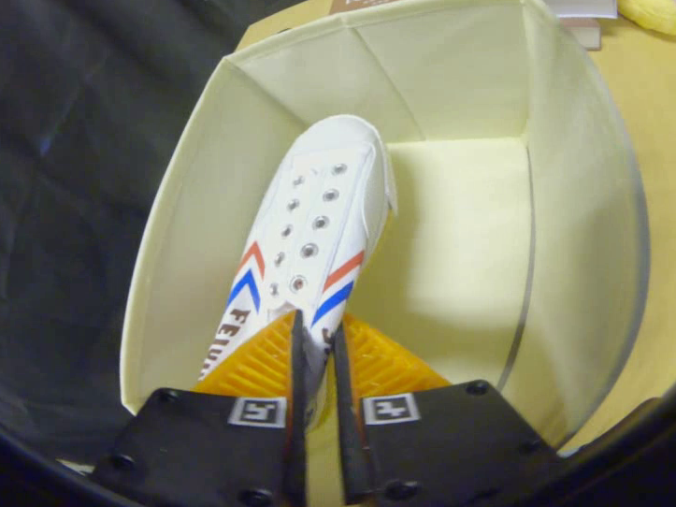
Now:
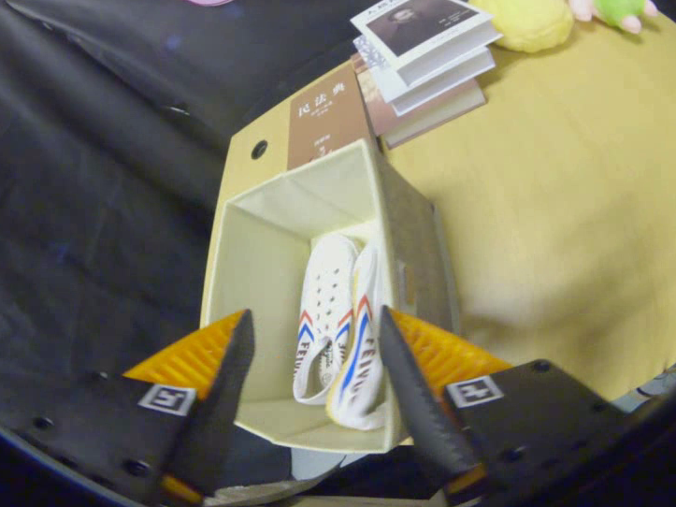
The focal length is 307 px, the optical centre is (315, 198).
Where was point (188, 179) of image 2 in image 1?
[185, 62]
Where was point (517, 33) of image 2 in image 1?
[639, 1]
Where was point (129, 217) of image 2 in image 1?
[104, 103]
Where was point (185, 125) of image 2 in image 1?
[198, 9]
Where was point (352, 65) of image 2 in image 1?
out of view
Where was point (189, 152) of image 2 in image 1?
[195, 35]
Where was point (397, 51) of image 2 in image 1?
out of view
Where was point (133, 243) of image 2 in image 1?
[101, 134]
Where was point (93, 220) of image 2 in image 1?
[62, 103]
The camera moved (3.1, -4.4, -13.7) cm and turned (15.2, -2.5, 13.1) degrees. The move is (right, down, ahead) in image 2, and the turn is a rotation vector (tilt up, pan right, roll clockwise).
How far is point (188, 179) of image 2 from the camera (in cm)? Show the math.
Match in image 1: (185, 62)
Lens distortion: too large to triangulate
Estimated depth ~ 90.2 cm
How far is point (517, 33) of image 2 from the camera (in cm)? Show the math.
Match in image 1: (639, 1)
Lens distortion: too large to triangulate
Estimated depth ~ 29.4 cm
